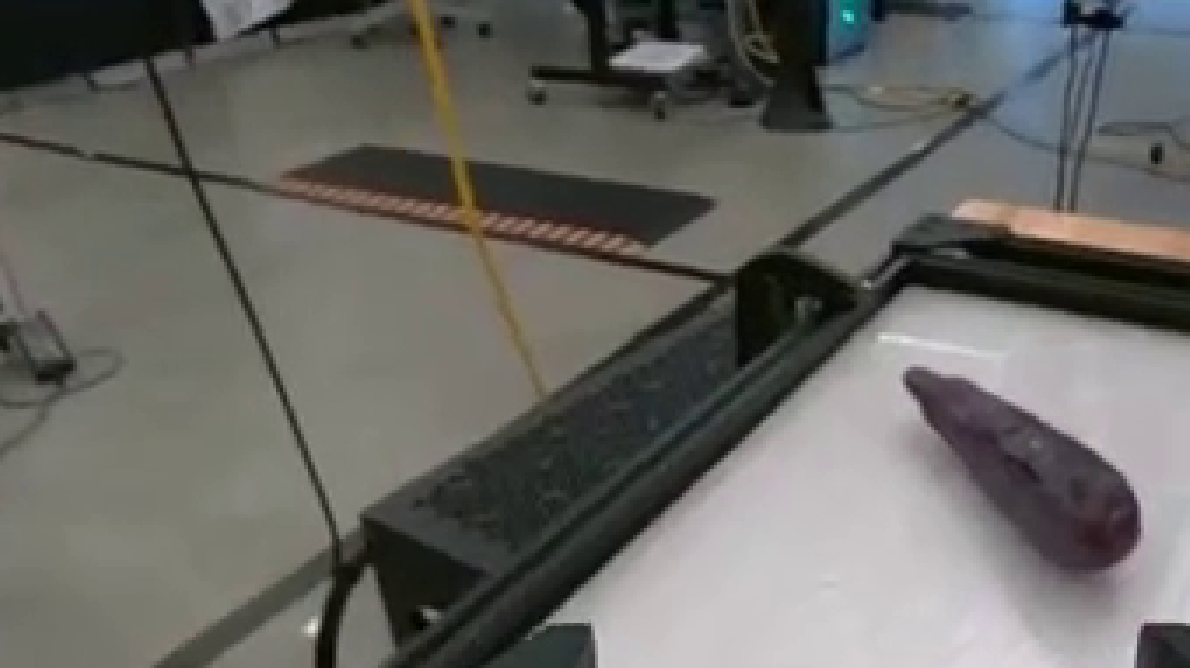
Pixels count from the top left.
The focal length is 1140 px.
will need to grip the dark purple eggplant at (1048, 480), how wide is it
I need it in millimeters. approx. 40 mm
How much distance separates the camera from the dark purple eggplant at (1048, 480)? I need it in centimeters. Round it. approx. 46 cm
